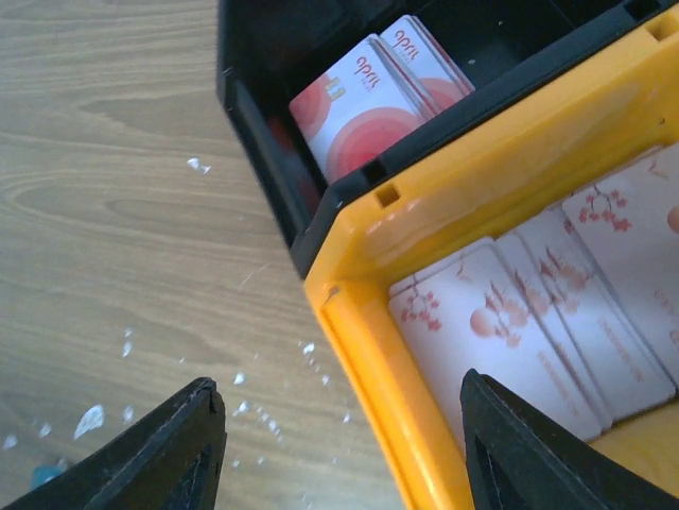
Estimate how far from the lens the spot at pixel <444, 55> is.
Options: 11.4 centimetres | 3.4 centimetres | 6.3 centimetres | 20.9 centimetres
20.9 centimetres

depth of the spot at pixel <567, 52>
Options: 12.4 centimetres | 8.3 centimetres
12.4 centimetres

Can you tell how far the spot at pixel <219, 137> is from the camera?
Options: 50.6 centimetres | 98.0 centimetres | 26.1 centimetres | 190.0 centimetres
26.1 centimetres

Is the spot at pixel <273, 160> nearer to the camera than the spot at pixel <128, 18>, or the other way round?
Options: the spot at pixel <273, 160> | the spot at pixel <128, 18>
the spot at pixel <273, 160>

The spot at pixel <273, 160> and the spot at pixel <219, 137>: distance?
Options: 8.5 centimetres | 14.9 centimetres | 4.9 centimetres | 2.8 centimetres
8.5 centimetres

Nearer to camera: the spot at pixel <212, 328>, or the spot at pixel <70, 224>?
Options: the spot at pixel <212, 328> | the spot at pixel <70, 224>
the spot at pixel <212, 328>

